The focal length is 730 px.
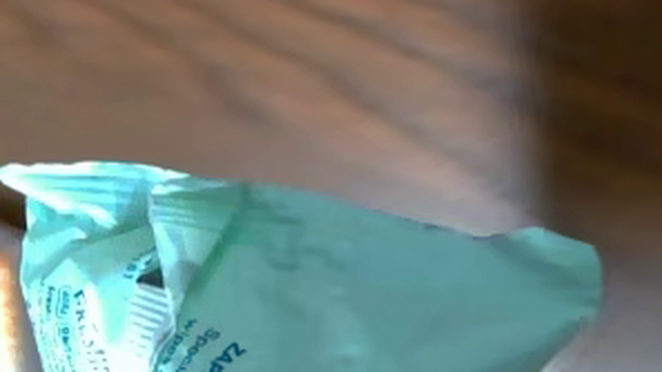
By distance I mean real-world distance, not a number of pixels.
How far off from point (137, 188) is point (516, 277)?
5.3cm

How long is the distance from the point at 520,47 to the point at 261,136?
0.074m

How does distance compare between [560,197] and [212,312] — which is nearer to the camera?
[212,312]

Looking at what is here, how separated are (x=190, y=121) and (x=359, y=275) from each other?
0.481ft

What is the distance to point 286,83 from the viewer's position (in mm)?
203

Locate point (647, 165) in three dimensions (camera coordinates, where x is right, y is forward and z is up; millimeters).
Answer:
(65, 164, 4)

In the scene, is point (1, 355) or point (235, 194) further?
point (1, 355)

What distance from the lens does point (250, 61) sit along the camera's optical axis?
0.207 meters

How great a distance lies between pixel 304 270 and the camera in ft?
0.282

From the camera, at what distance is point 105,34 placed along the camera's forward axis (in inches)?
9.17

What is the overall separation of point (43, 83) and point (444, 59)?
0.147m

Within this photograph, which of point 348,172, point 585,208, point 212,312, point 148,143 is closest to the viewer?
point 212,312

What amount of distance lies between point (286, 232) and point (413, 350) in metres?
0.022

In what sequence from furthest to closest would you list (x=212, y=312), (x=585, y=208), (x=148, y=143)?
(x=148, y=143) > (x=585, y=208) > (x=212, y=312)

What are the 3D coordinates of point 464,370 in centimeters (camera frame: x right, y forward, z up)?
(1.4, 7.9, -2.0)

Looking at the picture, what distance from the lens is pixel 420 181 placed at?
189mm

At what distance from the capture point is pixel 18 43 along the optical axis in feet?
0.836

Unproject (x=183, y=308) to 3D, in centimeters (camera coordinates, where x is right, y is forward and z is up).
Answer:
(-1.7, 8.2, -1.4)

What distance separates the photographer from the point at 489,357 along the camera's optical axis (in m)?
0.080

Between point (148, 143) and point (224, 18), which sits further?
point (148, 143)

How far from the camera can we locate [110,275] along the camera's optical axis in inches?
3.88

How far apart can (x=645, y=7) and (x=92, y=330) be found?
12.7cm

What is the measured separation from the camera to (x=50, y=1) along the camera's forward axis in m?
0.244
